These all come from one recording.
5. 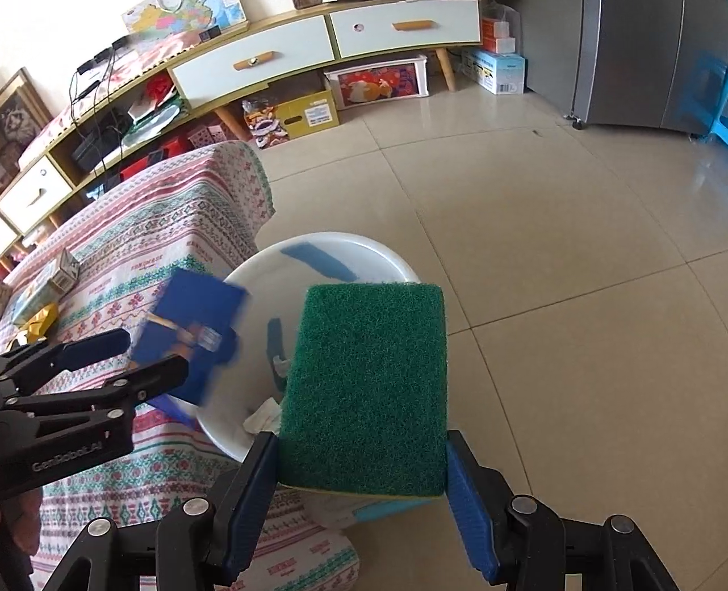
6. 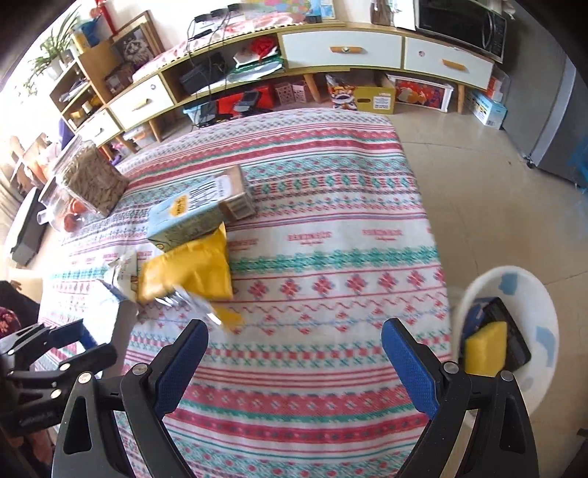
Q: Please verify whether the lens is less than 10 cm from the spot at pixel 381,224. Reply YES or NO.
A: NO
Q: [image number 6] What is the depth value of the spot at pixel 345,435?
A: It's about 13.2 cm away.
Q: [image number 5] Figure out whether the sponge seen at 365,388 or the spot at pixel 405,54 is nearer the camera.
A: The nearer one is the sponge seen at 365,388.
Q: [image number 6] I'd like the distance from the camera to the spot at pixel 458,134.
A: It's roughly 69.2 cm from the lens.
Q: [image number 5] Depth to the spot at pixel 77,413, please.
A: The camera is 10.2 cm from the spot at pixel 77,413.
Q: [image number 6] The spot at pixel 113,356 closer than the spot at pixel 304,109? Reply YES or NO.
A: YES
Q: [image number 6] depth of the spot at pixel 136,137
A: The camera is 93.8 cm from the spot at pixel 136,137.
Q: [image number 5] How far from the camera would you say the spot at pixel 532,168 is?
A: About 78.6 cm.
